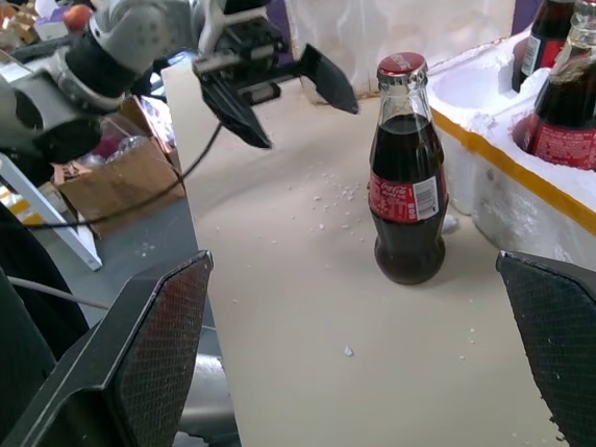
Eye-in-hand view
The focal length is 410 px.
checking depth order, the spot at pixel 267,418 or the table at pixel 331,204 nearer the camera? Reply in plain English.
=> Out of the spot at pixel 267,418 and the table at pixel 331,204, closest to the camera is the spot at pixel 267,418.
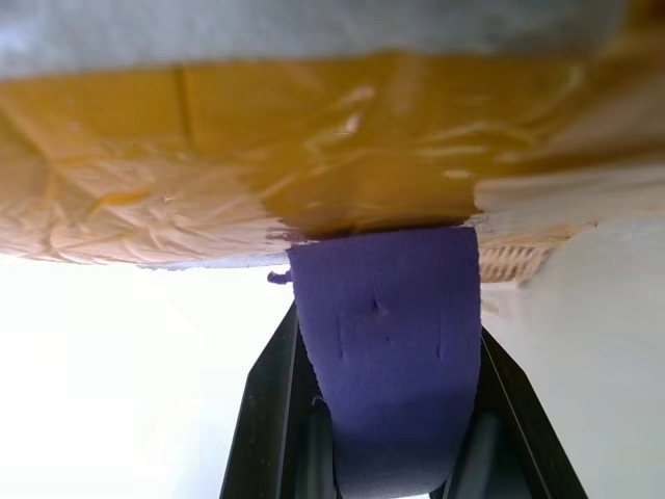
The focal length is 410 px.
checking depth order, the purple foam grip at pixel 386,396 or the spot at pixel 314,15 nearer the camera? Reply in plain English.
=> Out of the purple foam grip at pixel 386,396 and the spot at pixel 314,15, closest to the camera is the spot at pixel 314,15.
